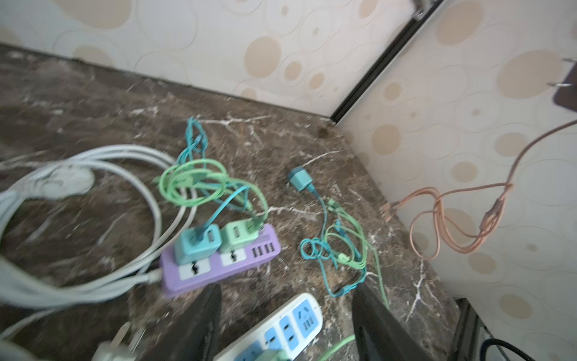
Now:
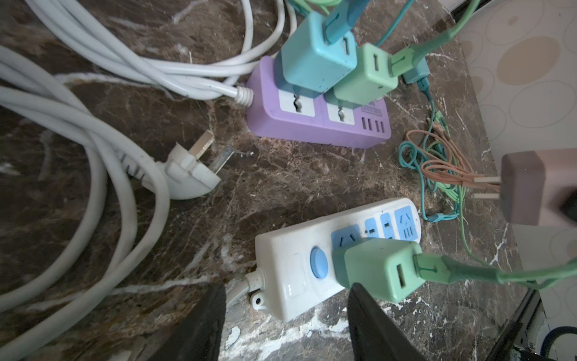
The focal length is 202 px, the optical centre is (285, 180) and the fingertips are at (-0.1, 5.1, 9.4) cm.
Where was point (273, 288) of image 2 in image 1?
out of view
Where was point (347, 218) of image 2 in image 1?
[247, 339]
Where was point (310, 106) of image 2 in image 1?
[206, 264]
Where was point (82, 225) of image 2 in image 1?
out of view
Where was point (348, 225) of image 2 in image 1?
[249, 345]
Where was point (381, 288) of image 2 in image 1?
out of view
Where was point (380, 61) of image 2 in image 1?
[240, 229]
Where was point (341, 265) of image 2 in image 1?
out of view
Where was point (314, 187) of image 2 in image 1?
[226, 317]
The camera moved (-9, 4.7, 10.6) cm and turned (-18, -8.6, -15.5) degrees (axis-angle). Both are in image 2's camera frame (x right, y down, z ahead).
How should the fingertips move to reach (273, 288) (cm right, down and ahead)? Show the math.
In image 1: out of view, so can't triangulate
Estimated depth ≈ 12.9 cm
Right of the camera ≈ -0.8 cm
Down from the camera ≈ 6.4 cm
From the fingertips = (right, down, depth) - fingertips = (-0.8, 6.4, 12.9) - (-0.1, 5.1, 9.4) = (-0.7, 1.3, 3.5) cm
If I closed now, would that point be between the fingertips? no
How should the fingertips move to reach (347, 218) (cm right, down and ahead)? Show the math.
In image 1: (247, 339)
Lens distortion: small
With the camera's turn undone = (247, 339) rotated by (18, 8.6, 15.5) degrees = (255, 244)
Disparity in x = 255 - 347 = -92 px
Pixels from centre = 255 - 285 = -30 px
Depth = (focal length · move right - pixels from centre · move ahead) / disparity = (202 · (-9) - (-30) · 10.6) / (-92) = (-1818 - (-318)) / (-92) = -1500 / (-92) = 16.3 cm
Right of the camera ≈ 5.0 cm
Down from the camera ≈ 2.9 cm
From the fingertips = (right, down, depth) - fingertips = (5.0, 2.9, 16.3) - (-0.1, 5.1, 9.4) = (5.1, -2.2, 6.9) cm
If I closed now, would that point be between the fingertips? no
